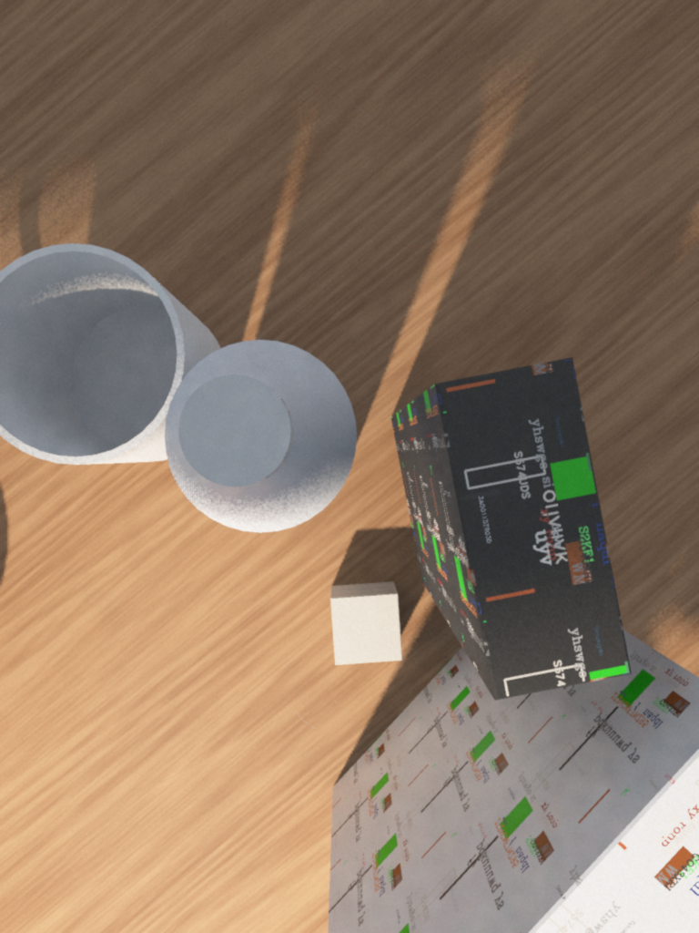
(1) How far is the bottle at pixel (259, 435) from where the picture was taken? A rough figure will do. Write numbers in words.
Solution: nineteen centimetres
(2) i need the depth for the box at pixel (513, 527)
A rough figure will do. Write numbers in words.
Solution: twenty centimetres
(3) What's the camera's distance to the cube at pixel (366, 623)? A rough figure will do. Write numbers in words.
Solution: thirty-six centimetres
